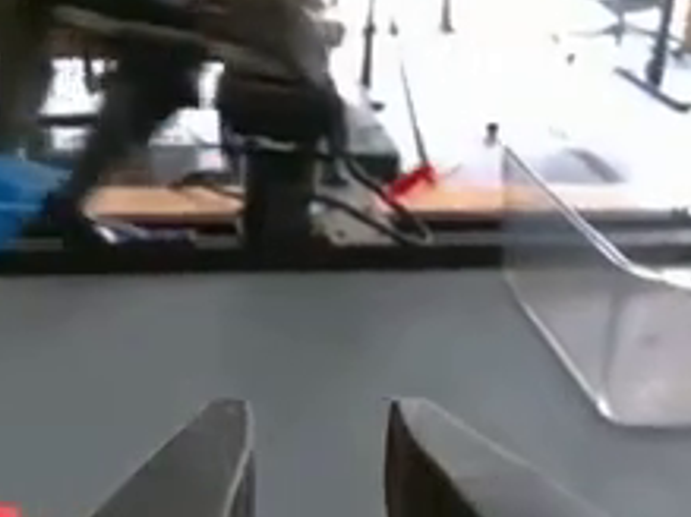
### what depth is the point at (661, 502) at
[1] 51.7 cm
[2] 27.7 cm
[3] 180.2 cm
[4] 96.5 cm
1

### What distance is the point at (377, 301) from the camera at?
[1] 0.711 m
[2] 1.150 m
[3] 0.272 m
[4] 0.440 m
1

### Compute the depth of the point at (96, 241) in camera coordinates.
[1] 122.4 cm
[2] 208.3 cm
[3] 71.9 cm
3

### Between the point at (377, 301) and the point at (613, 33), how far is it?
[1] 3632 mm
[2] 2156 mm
1

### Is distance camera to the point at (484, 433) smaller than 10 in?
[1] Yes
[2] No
2

